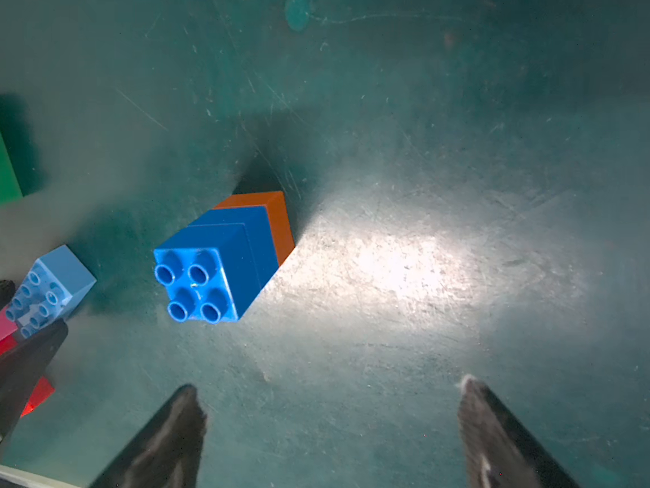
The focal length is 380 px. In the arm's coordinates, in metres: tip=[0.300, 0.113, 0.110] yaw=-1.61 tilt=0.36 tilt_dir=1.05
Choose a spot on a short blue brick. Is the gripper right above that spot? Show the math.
Short blue brick: at (206, 270)
Going straight down, the gripper lands at: (388, 241)
Gap right in the image: about -0.059 m
Gap up in the image: about 0.007 m (as if seen from straight overhead; perspective puts the point's pixel below the landing spot)
Image right, in the arm's axes = (cos(yaw), sin(yaw)) = (cos(-1.61), sin(-1.61)) = (-0.039, -0.999)
Image up, in the arm's axes = (-sin(yaw), cos(yaw)) = (0.999, -0.039)
Move = gap right * image right + gap up * image up = -0.059 * (-0.039, -0.999) + 0.007 * (0.999, -0.039) = (0.009, 0.059) m
New position = tip + move = (0.300, 0.113) + (0.009, 0.059) = (0.309, 0.172) m
Length of the move = sqrt(0.009^2 + 0.059^2) = 0.060 m
Lined up (within 0.02 m)? 0.060 >= 0.02, so no
